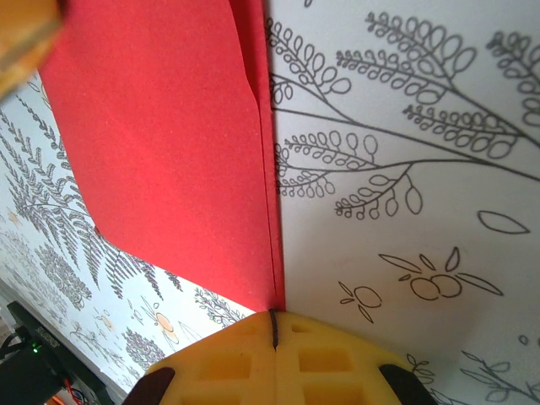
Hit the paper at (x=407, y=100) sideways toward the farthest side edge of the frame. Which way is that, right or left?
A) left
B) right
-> A
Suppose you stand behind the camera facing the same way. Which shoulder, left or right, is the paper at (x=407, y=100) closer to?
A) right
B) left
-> A
